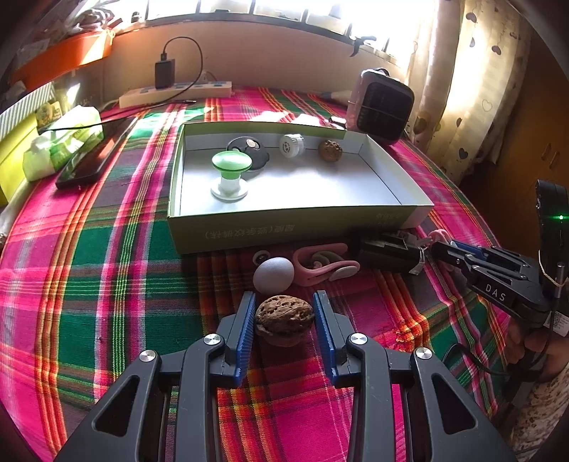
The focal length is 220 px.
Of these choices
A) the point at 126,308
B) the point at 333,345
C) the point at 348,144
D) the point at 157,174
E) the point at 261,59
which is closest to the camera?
the point at 333,345

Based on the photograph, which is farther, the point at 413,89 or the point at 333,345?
the point at 413,89

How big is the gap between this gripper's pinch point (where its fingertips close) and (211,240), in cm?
5.9

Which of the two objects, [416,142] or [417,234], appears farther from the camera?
[416,142]

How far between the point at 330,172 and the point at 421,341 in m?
0.199

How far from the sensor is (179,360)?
6.8 centimetres

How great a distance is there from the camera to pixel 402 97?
0.280 m

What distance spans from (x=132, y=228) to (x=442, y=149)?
103.5cm

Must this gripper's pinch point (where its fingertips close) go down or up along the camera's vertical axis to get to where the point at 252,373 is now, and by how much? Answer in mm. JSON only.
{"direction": "down", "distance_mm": 38}

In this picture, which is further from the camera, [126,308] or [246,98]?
[246,98]

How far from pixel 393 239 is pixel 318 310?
10.4cm

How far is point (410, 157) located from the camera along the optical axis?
1.229 ft

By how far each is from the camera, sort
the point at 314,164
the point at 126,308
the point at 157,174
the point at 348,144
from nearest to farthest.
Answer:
1. the point at 126,308
2. the point at 157,174
3. the point at 314,164
4. the point at 348,144

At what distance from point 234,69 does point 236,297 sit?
0.578m

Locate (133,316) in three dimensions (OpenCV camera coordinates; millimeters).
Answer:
(-93, 46, 107)

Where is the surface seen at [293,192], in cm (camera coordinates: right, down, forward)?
(0.9, -4.7, 20.3)

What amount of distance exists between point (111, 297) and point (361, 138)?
0.330 m

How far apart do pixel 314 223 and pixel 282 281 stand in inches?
1.91

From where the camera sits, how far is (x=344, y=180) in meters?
0.238

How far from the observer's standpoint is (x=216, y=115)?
29.7 cm

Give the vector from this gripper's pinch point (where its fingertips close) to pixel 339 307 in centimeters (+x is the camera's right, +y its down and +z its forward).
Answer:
(3.8, 1.0, 1.0)

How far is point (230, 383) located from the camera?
64 millimetres

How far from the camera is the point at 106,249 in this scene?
0.419ft

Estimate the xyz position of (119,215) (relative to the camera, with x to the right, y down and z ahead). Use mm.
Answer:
(-142, -23, 149)

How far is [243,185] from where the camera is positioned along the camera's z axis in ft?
0.629

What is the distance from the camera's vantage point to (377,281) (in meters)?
0.161

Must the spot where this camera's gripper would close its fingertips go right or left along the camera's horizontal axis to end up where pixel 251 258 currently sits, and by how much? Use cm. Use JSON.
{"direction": "left", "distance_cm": 2.2}
